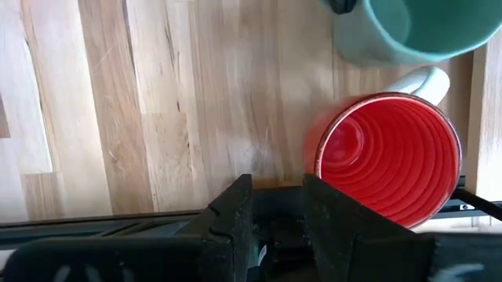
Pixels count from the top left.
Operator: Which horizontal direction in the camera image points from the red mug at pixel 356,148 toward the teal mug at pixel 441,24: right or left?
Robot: right
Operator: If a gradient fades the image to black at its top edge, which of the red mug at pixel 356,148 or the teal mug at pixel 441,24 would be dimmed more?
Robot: the teal mug
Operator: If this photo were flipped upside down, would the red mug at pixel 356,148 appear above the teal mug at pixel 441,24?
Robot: yes
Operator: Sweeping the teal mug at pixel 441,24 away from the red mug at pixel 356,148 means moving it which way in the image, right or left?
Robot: right
